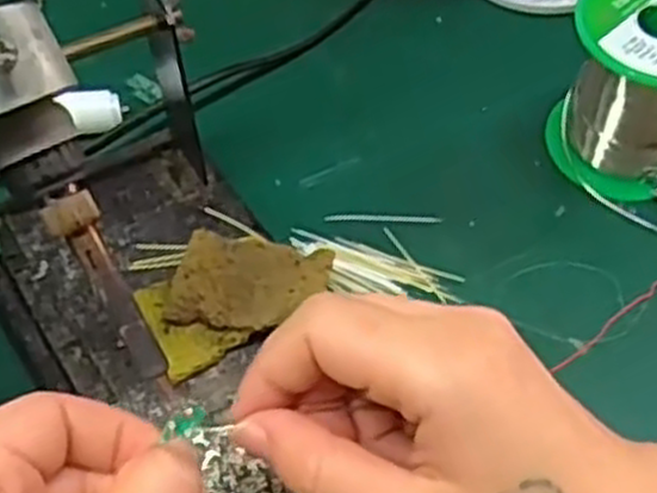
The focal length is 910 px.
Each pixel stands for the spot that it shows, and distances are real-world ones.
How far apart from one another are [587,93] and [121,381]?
8.89 inches

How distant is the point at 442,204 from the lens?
15.66 inches

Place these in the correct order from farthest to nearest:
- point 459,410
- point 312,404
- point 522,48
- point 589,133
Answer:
point 522,48, point 589,133, point 312,404, point 459,410

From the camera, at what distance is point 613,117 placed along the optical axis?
0.387 m

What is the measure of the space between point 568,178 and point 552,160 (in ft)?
0.041

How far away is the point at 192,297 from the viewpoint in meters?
0.345

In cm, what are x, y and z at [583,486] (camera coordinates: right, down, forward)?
(6.8, 6.4, 23.3)

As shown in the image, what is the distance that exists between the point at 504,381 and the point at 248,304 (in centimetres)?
13.3

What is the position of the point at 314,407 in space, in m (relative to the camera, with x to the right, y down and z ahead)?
(-0.004, 0.046, 0.260)

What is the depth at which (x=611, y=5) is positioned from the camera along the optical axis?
1.216ft

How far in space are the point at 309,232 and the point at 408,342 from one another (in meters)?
0.166

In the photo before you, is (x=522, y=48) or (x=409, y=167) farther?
(x=522, y=48)

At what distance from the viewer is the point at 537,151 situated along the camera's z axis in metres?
0.416

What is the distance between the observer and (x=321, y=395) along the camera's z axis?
0.857ft

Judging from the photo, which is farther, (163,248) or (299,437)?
(163,248)

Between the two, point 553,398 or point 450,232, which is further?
point 450,232

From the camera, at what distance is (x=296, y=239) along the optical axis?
388mm

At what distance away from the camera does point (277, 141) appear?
41.9cm

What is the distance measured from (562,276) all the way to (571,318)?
1.9 cm

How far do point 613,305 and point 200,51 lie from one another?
0.766 ft

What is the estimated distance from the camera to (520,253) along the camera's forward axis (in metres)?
0.380

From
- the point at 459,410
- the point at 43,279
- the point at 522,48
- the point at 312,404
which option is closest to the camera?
the point at 459,410

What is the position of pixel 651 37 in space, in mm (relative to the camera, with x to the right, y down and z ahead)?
(129, -84, 361)
